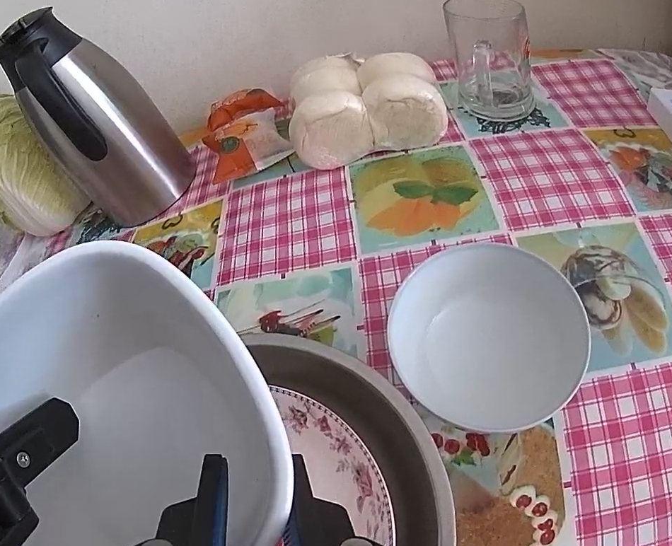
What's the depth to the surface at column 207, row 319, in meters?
0.10
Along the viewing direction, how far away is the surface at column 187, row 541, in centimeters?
7
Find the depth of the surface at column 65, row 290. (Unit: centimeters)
11
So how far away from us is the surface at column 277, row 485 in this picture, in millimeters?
87
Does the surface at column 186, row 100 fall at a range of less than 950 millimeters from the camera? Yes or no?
Yes.
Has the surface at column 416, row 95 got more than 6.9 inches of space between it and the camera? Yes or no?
Yes.
